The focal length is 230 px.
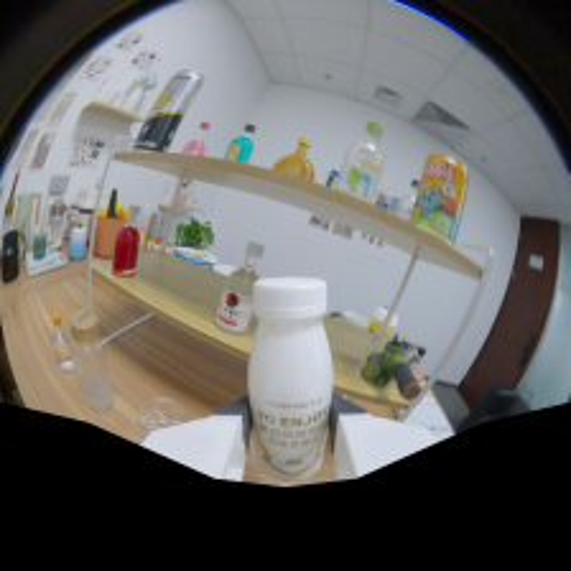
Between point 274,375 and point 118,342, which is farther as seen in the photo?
point 118,342

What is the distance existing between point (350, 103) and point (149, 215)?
217.5cm

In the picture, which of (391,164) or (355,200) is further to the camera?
(391,164)

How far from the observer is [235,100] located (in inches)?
53.56

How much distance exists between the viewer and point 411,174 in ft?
5.490

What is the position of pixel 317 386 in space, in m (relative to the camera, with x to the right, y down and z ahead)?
(0.014, 0.045, 0.094)

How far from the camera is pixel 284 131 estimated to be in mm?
1762

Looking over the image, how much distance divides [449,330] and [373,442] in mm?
2630

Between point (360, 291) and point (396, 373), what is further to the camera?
point (360, 291)

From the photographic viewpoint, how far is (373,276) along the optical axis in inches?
77.18

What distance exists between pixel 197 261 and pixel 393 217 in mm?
577

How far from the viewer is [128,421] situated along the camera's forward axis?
19.9 centimetres

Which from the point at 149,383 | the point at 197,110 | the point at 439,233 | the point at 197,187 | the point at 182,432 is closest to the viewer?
the point at 182,432

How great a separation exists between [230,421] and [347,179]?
0.200 meters

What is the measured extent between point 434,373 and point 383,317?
46.5cm

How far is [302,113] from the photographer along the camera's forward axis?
1688 mm

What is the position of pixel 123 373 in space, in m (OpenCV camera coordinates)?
(-0.267, 0.142, 0.272)

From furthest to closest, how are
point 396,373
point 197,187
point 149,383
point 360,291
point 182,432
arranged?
point 360,291 > point 197,187 > point 149,383 > point 396,373 > point 182,432

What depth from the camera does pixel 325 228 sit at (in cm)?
193.0

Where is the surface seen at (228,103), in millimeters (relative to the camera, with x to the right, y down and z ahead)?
(-474, -1517, 1302)

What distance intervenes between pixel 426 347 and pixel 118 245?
2.633m

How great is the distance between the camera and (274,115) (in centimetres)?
173.0

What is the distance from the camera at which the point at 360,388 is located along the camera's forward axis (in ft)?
0.701
